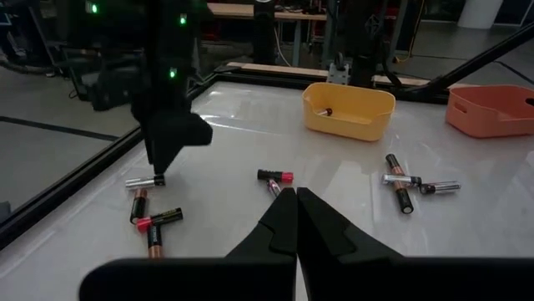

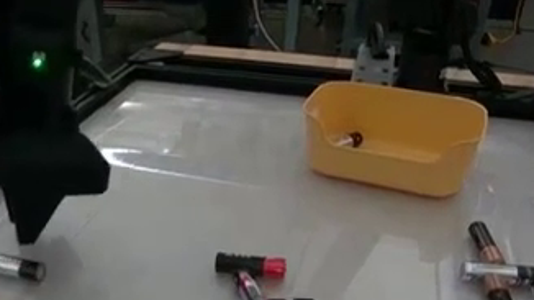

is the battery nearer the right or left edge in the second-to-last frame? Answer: right
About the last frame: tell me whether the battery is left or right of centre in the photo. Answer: left
